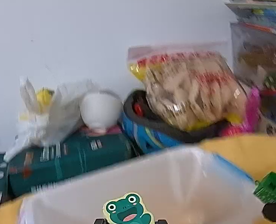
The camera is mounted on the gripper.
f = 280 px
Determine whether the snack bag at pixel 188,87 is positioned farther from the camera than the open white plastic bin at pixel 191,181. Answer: Yes.
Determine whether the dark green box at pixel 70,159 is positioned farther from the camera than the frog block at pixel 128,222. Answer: Yes.
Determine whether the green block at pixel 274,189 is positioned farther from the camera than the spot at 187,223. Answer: No.
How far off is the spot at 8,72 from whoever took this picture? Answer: 633 mm.
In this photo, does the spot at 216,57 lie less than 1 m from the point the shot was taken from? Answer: Yes.
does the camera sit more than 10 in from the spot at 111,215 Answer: No.
